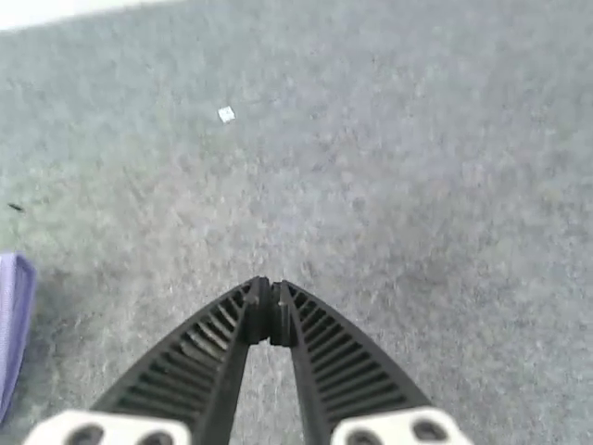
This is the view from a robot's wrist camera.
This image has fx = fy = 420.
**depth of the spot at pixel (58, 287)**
about 33.1 centimeters

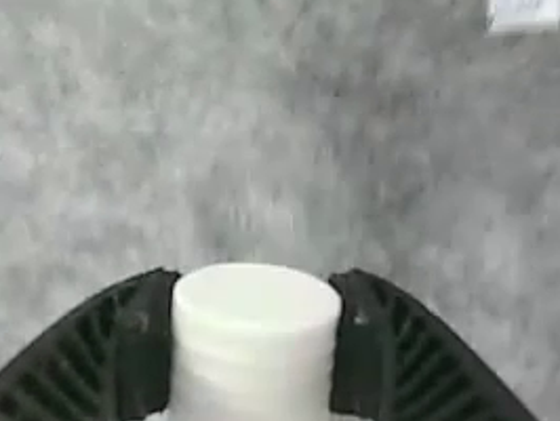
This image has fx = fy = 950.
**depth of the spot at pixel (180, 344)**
about 12.0 centimeters

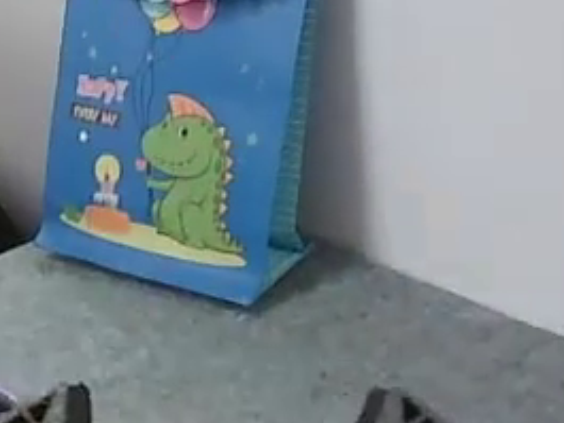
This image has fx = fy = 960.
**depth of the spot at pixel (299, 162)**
about 60.4 centimeters

